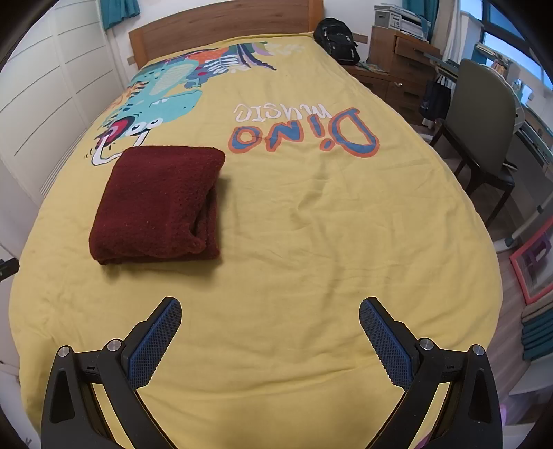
**Question:** Out of the point at 199,391 and the point at 432,297, which one is the farther away?
**Answer:** The point at 432,297 is the more distant one.

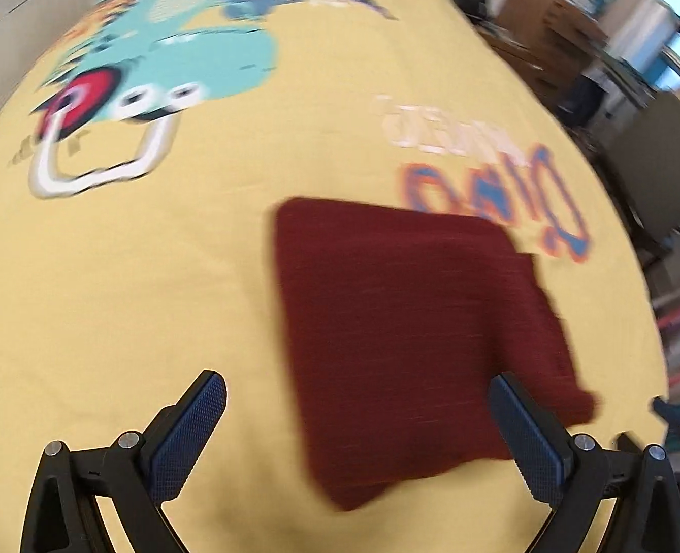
**Question:** Out of the point at 98,395 and the point at 341,163, which one is the farther away?
**Answer:** The point at 341,163 is the more distant one.

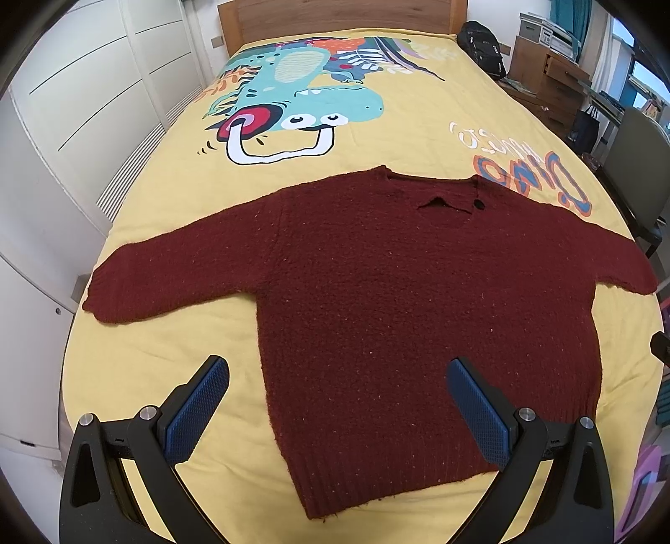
**Question:** Out of the point at 538,350 and the point at 194,310, which one is the farther away?
**Answer:** The point at 194,310 is the more distant one.

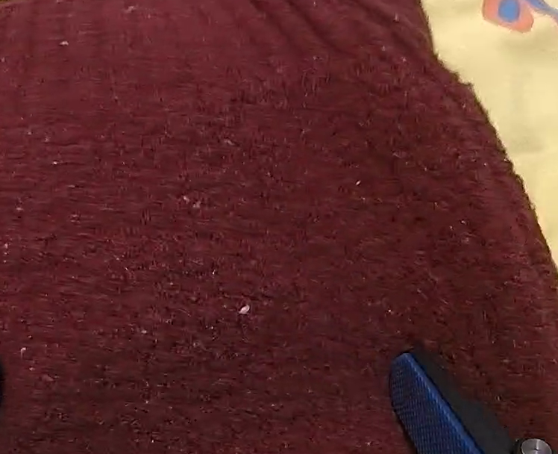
**Question:** Out of the point at 277,381 and the point at 440,418, which one is the farther away?
**Answer:** The point at 277,381 is the more distant one.

